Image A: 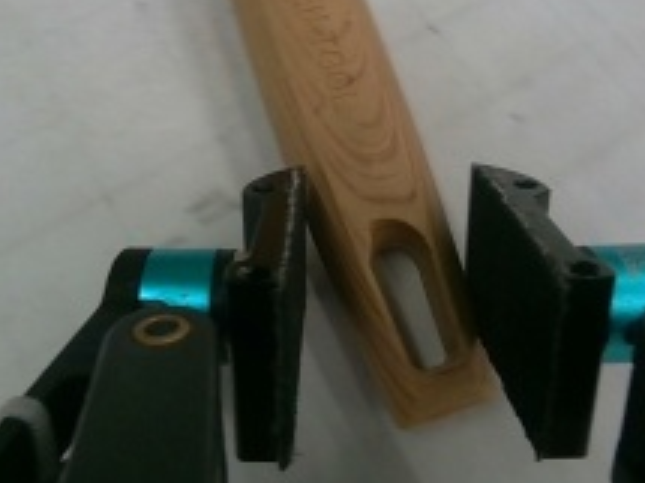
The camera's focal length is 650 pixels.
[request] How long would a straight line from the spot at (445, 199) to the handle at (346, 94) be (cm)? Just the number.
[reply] 3.0
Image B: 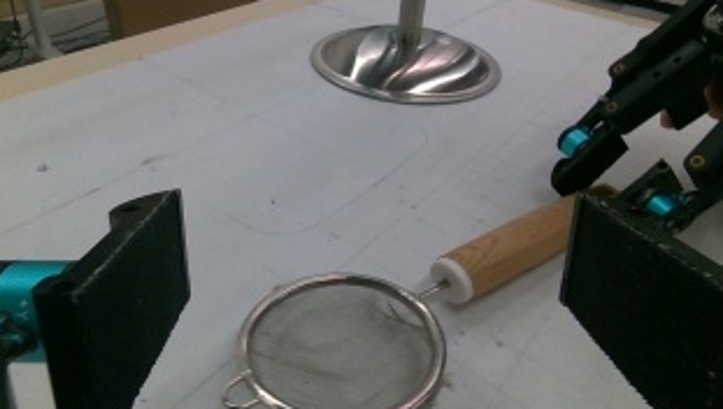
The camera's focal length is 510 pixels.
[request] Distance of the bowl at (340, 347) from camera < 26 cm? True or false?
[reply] True.
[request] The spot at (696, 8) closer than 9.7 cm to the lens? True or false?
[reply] False.
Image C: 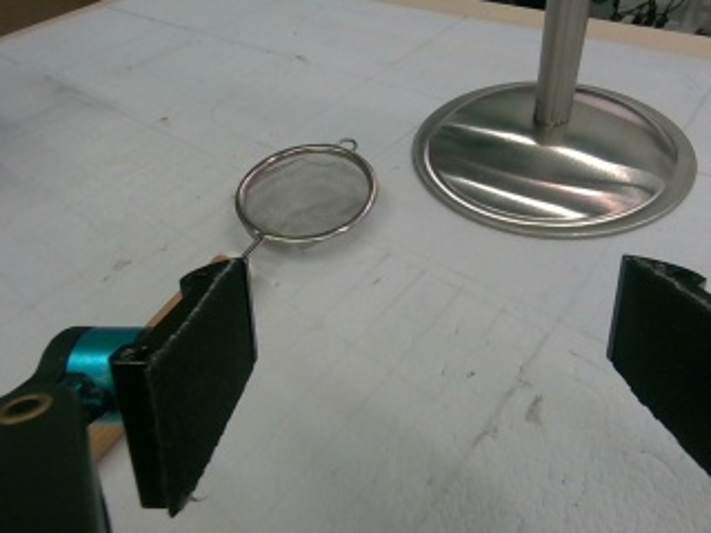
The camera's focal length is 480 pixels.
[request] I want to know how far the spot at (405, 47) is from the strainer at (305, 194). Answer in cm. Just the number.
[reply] 18.9
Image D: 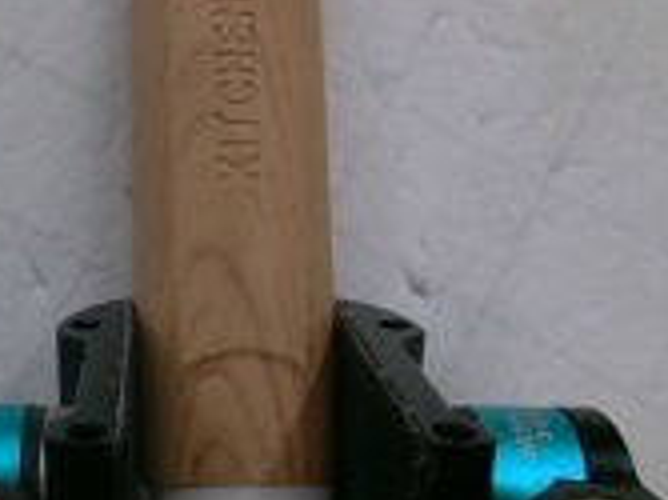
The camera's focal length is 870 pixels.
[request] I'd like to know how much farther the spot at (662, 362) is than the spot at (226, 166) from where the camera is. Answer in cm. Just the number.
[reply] 3.7
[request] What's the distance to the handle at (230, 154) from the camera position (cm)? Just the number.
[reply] 8.6
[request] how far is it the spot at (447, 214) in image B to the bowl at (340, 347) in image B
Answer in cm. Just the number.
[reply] 9.7
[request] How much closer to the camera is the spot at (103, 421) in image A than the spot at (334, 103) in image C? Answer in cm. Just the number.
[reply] 27.5
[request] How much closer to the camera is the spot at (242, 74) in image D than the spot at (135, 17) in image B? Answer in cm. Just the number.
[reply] 157.8
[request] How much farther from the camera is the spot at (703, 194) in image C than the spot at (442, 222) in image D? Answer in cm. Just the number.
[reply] 10.0
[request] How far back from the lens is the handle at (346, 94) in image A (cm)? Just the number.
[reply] 9.6
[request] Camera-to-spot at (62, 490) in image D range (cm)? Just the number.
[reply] 6.6
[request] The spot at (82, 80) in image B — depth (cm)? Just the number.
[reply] 34.0
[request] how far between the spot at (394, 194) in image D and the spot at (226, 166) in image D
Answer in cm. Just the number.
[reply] 3.9
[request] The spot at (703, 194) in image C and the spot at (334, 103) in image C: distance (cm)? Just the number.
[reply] 22.5
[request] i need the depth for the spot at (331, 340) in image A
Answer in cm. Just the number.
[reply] 10.7
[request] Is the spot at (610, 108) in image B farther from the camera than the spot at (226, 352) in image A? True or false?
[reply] True.
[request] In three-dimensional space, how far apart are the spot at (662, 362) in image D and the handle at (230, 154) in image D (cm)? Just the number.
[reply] 6.8
